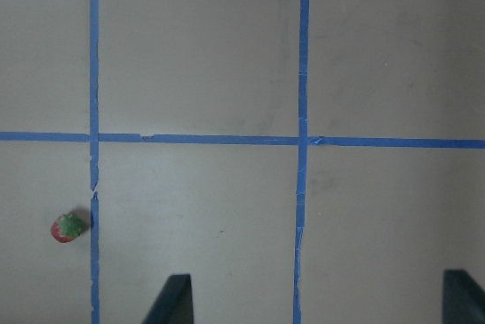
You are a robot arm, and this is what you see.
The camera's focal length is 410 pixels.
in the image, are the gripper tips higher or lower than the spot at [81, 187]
In the image, the gripper tips appear lower than the spot at [81, 187].
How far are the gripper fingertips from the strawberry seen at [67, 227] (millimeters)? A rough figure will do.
Close to 395 millimetres.
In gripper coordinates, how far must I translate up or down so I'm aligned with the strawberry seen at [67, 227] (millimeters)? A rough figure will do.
Go 78 millimetres down.
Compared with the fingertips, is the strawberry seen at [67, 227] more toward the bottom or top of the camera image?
The strawberry seen at [67, 227] is nearer the top of the camera image than the fingertips.
